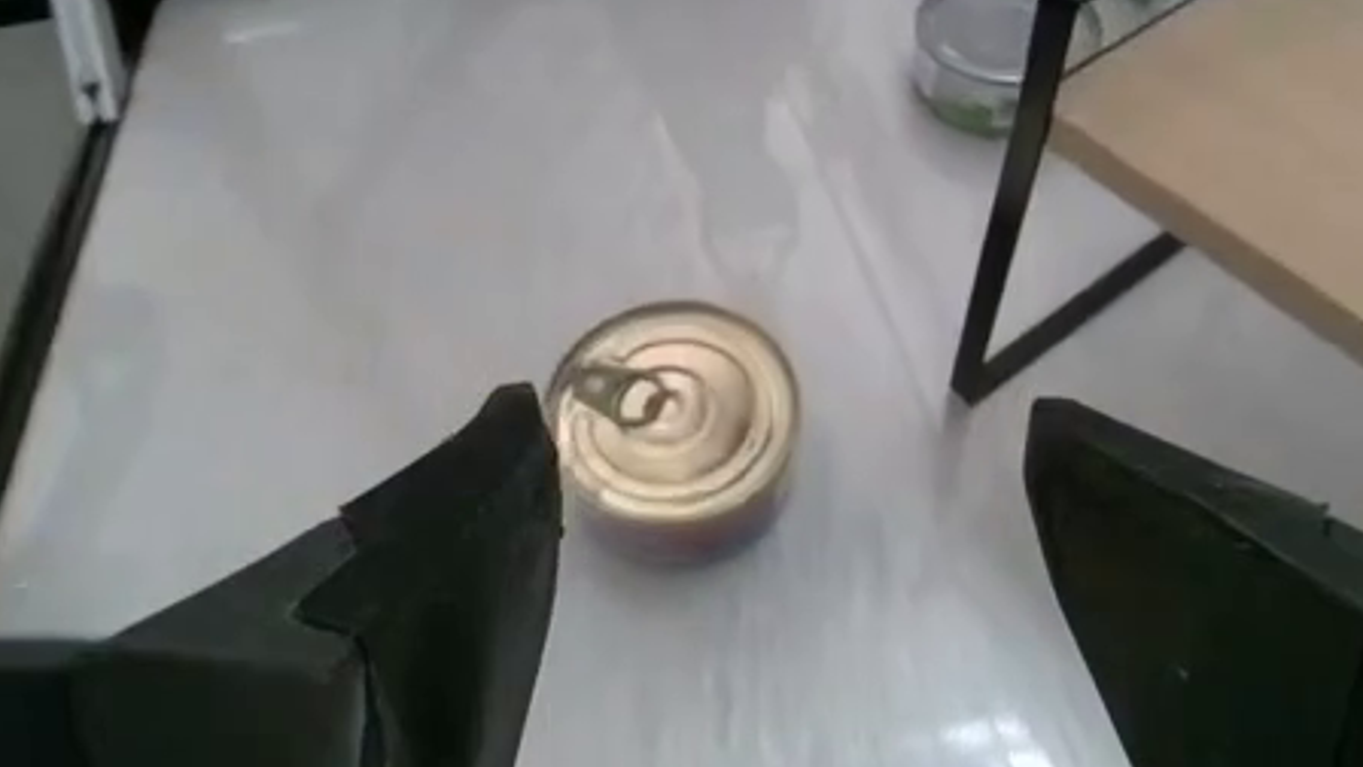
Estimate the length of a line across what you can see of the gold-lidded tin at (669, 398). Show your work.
Actual span ≈ 8.8 cm
Endpoints: (669, 302), (669, 552)
Span in the image = 552 − 302 = 250 px
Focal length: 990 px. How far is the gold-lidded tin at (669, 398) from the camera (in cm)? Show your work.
Distance = focal length × actual span / span in the image = 990 × 8.8 / 250 = 34.8 cm
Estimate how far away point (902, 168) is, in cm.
46.2
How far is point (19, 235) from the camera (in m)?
0.48
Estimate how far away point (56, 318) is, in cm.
44.3
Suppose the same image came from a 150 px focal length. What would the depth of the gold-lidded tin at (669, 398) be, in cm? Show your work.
Distance = focal length × actual span / span in the image = 150 × 8.8 / 250 = 5.3 cm
